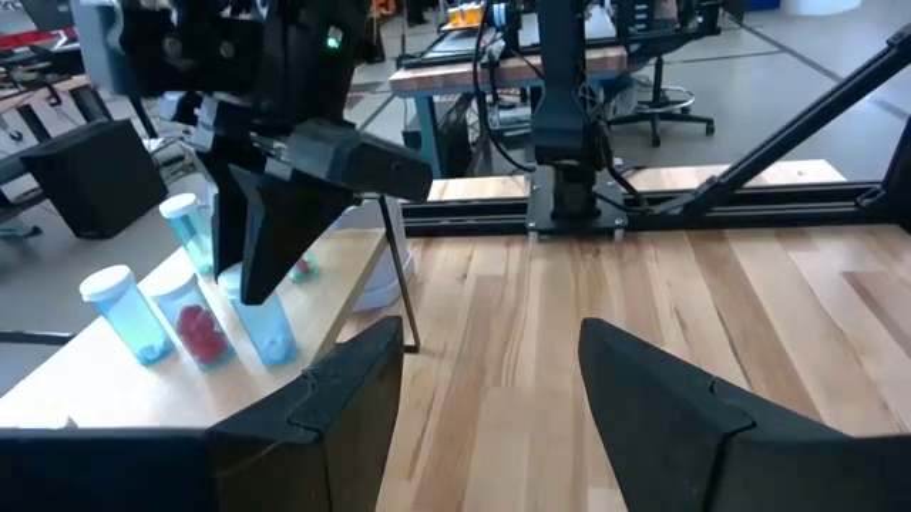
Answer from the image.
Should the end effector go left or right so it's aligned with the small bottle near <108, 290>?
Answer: Measured against the claw, the small bottle near <108, 290> lies left.
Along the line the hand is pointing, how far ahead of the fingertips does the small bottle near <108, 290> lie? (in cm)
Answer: Only counting the approach direction, the small bottle near <108, 290> is forward of the fingertip plane by 14.1 centimetres.
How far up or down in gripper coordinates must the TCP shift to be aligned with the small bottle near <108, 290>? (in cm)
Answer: The gripper's vertical error to the small bottle near <108, 290>, expressed in its own frame, is 5.0 centimetres down.
